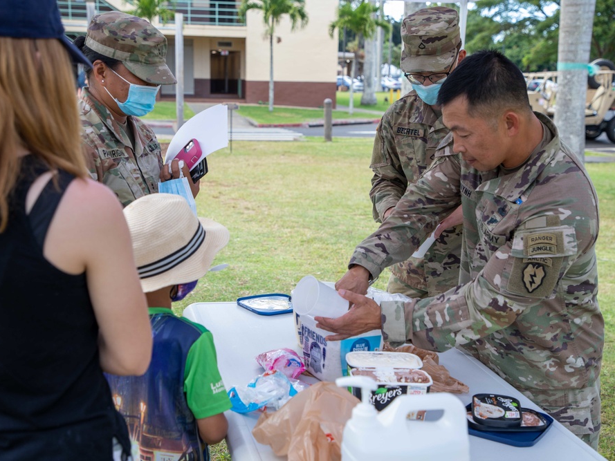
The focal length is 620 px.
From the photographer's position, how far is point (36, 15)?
0.94 metres

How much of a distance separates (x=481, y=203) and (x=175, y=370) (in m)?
1.10

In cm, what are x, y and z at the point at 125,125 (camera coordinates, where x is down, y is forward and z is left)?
(-45, 264, 78)

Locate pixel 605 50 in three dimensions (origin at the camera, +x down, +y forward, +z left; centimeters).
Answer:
(-698, 2435, -1157)

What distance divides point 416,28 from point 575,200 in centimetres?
132

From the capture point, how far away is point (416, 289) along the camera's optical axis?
295 centimetres

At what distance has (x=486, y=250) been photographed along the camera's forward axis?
195 cm

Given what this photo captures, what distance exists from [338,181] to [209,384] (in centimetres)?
822

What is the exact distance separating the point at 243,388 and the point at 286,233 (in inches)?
195

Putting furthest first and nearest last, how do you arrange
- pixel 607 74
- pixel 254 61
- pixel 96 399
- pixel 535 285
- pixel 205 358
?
pixel 254 61
pixel 607 74
pixel 535 285
pixel 205 358
pixel 96 399

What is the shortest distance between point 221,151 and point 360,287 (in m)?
10.0

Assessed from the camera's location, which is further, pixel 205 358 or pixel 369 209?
pixel 369 209

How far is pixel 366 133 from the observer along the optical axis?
57.1 ft

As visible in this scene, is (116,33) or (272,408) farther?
(116,33)

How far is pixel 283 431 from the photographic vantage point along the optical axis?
1.38 meters

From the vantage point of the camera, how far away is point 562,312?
176 centimetres

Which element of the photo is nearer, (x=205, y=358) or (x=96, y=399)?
(x=96, y=399)

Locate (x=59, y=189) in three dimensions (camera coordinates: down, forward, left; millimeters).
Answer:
(-61, 907, 367)

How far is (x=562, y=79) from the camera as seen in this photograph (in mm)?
7119

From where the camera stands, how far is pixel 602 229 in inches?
275

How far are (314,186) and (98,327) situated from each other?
26.4 feet

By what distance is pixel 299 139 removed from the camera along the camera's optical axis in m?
14.8

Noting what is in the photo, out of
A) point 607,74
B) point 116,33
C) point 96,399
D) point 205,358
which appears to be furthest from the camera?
point 607,74
